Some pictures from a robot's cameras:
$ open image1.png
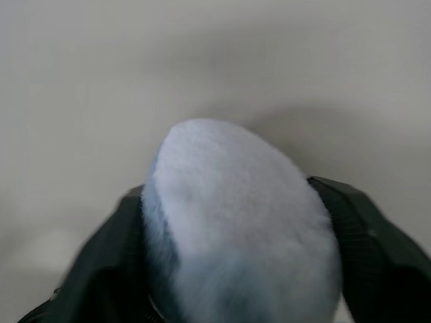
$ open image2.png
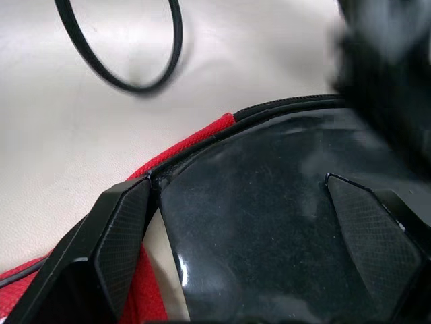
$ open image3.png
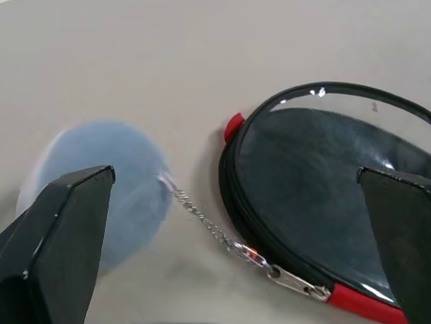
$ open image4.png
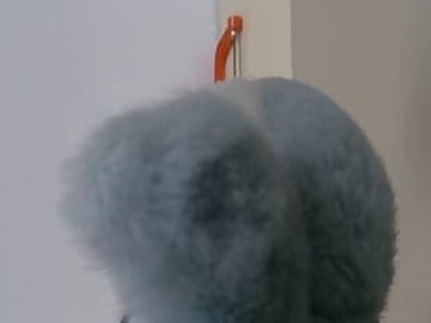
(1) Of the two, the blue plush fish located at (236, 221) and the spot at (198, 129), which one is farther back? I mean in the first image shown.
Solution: the spot at (198, 129)
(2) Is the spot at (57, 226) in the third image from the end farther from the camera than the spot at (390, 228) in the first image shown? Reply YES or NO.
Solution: YES
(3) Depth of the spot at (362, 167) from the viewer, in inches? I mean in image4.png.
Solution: 2.9 inches
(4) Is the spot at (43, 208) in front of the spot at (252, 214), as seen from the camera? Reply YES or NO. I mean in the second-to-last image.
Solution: YES
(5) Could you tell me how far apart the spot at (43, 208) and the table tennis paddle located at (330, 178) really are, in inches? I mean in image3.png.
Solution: 8.9 inches
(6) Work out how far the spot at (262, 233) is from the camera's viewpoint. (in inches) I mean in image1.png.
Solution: 2.6 inches
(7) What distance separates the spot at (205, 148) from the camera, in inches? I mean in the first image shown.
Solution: 3.1 inches
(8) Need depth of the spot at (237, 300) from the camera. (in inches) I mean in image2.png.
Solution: 3.3 inches
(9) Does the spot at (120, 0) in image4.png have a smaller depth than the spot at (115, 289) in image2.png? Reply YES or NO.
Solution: NO
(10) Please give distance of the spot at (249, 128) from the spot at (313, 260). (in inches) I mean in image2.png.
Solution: 2.2 inches
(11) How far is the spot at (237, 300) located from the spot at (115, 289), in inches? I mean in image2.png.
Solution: 1.5 inches
